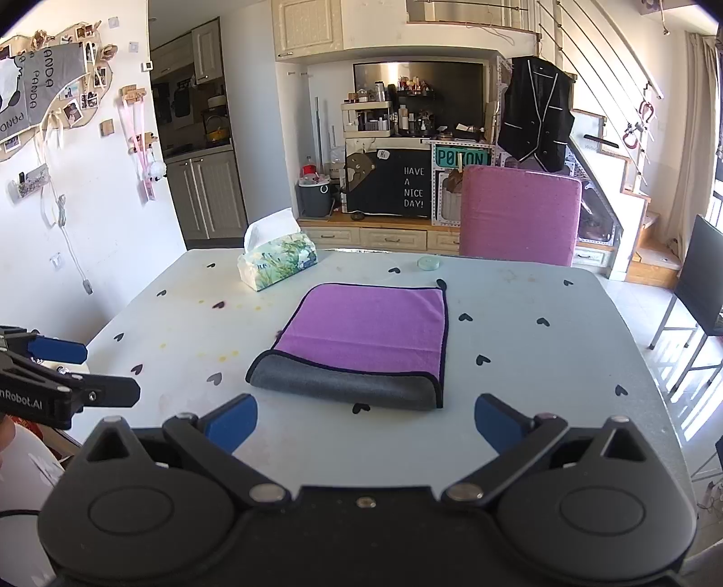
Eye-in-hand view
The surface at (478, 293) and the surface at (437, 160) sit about 1.60 metres from each other.
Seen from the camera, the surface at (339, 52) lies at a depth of 1.68 metres.
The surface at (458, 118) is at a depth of 2.11 metres.
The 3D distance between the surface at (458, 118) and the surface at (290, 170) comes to 1.30 metres.
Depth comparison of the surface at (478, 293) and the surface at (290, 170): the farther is the surface at (290, 170).
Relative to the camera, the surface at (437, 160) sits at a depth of 1.96 metres.
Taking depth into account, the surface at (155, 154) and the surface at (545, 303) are 1.52 metres apart.
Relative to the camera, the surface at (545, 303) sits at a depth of 0.64 metres.
